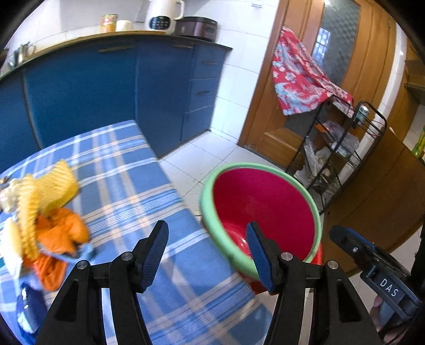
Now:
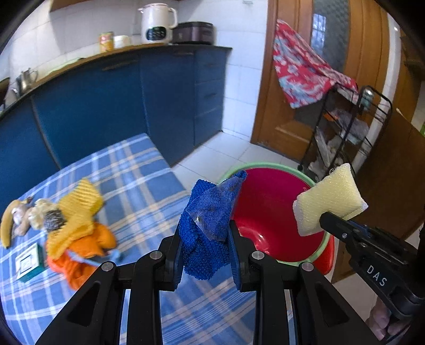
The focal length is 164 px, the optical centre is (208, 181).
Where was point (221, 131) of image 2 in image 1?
[209, 131]
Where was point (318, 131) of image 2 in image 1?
[307, 141]
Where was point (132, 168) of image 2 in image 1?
[114, 154]
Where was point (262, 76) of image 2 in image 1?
[258, 80]
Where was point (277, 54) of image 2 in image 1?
[277, 60]
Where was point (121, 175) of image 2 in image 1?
[102, 160]
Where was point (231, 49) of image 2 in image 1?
[231, 49]
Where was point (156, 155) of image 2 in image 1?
[141, 143]
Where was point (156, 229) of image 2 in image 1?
[135, 224]
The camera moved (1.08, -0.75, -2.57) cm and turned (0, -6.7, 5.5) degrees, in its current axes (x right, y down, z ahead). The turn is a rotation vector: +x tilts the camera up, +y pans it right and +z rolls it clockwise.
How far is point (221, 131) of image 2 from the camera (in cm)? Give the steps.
In image 1: (209, 131)
Lens distortion: small
Without the rotation = (209, 131) rotated by (0, 6.7, -5.5) degrees = (223, 130)
Shift in x = 223 − 221 = 2 px, too small to triangulate
Depth by eye ≈ 148.7 cm
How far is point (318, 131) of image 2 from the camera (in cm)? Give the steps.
In image 1: (307, 141)
Lens distortion: too large to triangulate
Depth by eye ≈ 89.9 cm
